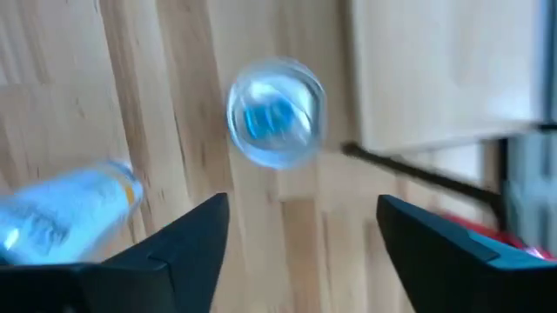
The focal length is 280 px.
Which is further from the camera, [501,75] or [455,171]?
[455,171]

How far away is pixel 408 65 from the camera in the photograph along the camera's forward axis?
0.25 meters

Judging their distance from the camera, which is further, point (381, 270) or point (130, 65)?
point (381, 270)

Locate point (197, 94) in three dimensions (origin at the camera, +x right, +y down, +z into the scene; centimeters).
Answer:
(-7.8, -5.7, 25.7)

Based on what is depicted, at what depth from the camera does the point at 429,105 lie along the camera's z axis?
26.1 centimetres

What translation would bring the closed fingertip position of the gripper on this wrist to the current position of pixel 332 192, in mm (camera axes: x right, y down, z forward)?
(41, 19, 193)

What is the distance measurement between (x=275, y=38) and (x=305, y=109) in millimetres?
73

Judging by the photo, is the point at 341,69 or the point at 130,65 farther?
the point at 341,69

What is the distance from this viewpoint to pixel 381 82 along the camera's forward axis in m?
0.25

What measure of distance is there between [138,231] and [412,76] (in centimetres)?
28.9

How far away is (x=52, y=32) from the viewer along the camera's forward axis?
0.23 m

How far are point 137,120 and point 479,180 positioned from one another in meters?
0.39

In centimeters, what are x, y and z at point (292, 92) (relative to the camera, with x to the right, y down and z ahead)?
(0.9, -6.3, 27.5)

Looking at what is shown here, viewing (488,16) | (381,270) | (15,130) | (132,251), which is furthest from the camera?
(381,270)

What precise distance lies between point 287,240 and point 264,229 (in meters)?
0.03

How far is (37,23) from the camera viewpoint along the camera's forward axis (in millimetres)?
222

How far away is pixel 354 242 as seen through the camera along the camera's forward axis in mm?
317

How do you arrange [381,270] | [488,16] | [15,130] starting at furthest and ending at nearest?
[381,270], [488,16], [15,130]

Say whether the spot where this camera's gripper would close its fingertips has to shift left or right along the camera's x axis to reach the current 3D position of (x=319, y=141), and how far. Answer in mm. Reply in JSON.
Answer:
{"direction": "right", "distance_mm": 26}

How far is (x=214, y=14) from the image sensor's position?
0.820ft

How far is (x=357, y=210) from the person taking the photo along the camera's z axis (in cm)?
31.2

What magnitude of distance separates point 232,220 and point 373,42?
21.0 cm

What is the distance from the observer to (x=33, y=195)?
139 millimetres

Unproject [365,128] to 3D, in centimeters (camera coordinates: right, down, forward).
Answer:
(7.3, -2.6, 25.1)

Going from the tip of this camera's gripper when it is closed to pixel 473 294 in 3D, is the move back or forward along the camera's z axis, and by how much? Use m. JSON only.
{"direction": "back", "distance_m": 0.048}

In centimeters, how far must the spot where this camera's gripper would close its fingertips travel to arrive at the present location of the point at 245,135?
17.3

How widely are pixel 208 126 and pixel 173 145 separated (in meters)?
0.04
